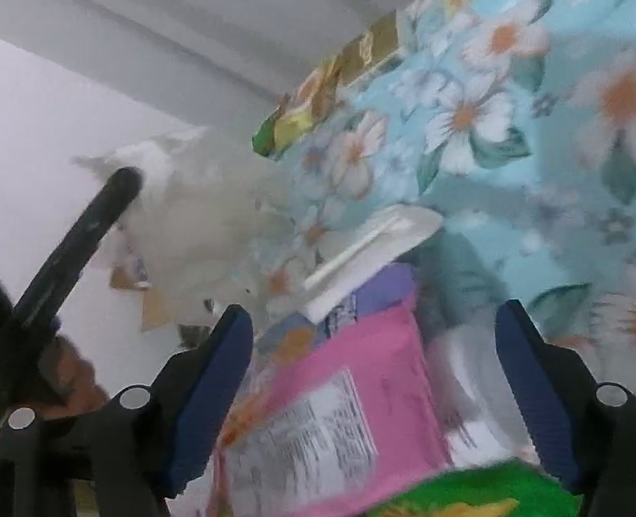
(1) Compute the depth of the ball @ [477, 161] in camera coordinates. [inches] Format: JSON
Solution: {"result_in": null}
(2) What distance separates the spot at [430, 446] from the spot at [544, 24]? [inches] Format: JSON
Solution: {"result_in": 10.0}
(3) How far into the scene is the pink packet @ [345, 409], counting from the camera? [inches] Format: JSON
Solution: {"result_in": 7.5}
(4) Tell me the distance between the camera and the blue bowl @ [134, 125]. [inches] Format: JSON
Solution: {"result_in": null}
